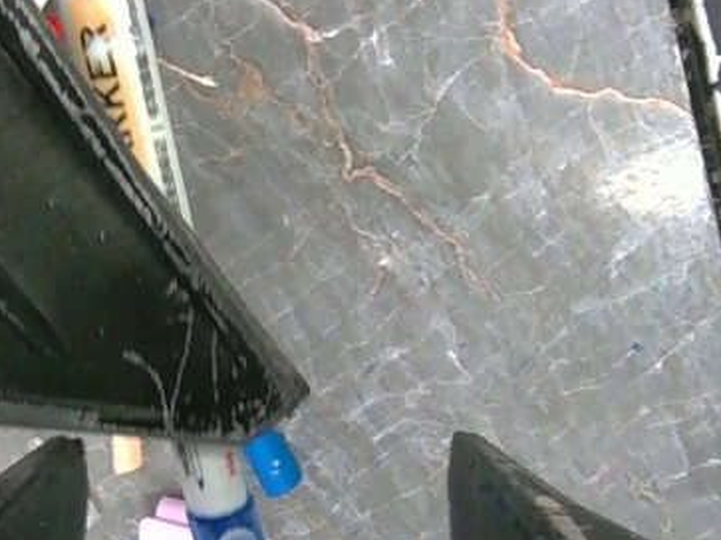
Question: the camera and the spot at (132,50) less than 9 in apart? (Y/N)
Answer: Y

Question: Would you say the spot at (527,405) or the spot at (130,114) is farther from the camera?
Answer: the spot at (527,405)

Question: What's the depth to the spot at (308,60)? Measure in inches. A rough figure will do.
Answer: 12 in

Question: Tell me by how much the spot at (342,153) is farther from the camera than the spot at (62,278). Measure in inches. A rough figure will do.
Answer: 8 in

